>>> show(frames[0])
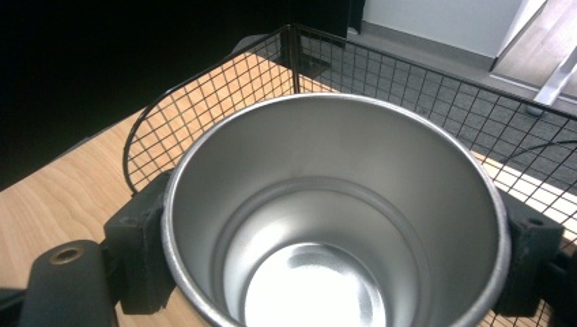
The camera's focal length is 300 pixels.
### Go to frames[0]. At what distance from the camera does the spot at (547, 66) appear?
Along the camera's viewing axis, the spot at (547, 66) is 144.2cm out.

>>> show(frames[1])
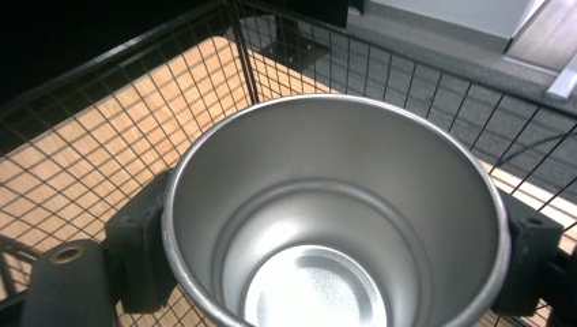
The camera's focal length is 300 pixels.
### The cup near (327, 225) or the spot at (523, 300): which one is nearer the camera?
Of the cup near (327, 225) and the spot at (523, 300), nearest the camera position is the spot at (523, 300).

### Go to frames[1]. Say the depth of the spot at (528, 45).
From the lens, the spot at (528, 45) is about 134.7cm away.

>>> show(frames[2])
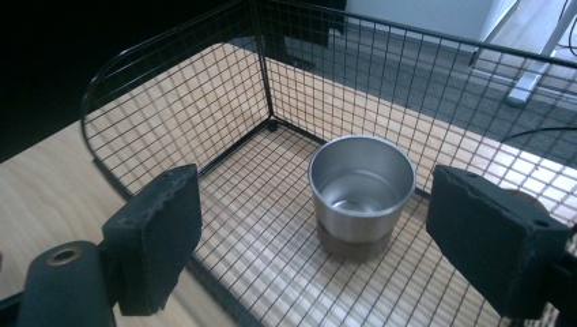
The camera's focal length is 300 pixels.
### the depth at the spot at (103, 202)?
The camera sees the spot at (103, 202) at a depth of 34.3cm.

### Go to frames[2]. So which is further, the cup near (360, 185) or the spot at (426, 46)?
Of the cup near (360, 185) and the spot at (426, 46), the more distant from the viewpoint is the spot at (426, 46).

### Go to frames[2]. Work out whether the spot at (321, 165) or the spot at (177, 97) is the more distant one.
Of the spot at (321, 165) and the spot at (177, 97), the more distant from the viewpoint is the spot at (177, 97).

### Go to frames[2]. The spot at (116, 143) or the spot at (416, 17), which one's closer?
Out of the spot at (416, 17) and the spot at (116, 143), closest to the camera is the spot at (116, 143).

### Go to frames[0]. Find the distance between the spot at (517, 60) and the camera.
The estimated depth of the spot at (517, 60) from the camera is 149.0cm.

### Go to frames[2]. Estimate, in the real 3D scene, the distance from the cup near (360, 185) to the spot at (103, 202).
Going straight from the cup near (360, 185) to the spot at (103, 202) covers 29.2cm.

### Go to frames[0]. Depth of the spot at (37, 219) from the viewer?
From the lens, the spot at (37, 219) is about 36.3cm away.

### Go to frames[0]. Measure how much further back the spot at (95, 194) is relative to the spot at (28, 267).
The distance from the camera to the spot at (95, 194) minus the distance to the spot at (28, 267) comes out to 5.8cm.

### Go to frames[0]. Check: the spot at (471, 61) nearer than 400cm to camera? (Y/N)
Y

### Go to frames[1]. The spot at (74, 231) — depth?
Relative to the camera, the spot at (74, 231) sits at a depth of 29.7cm.

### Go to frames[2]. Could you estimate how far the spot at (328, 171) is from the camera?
The distance between the camera and the spot at (328, 171) comes out to 27.5cm.

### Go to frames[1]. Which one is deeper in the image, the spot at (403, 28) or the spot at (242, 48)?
Between the spot at (242, 48) and the spot at (403, 28), the one lying at greater depth is the spot at (403, 28).

